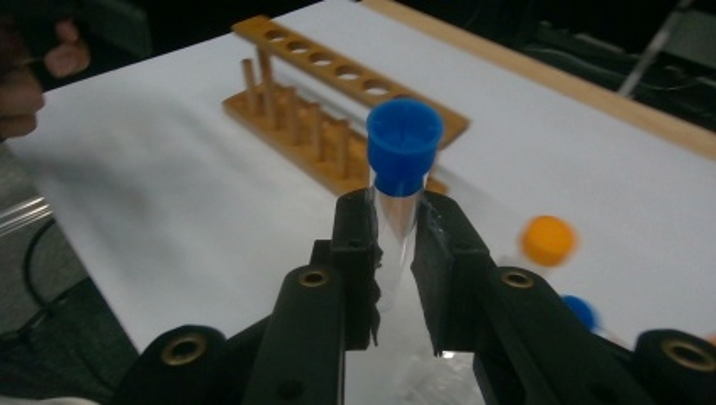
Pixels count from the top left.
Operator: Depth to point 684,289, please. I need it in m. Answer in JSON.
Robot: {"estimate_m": 0.279}
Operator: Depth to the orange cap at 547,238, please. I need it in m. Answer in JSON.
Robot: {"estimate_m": 0.153}
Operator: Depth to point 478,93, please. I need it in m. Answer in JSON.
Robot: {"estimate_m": 0.445}
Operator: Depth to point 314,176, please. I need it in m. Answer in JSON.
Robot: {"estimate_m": 0.331}
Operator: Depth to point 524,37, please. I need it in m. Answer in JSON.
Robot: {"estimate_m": 1.658}
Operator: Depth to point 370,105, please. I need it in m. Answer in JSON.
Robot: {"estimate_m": 0.276}
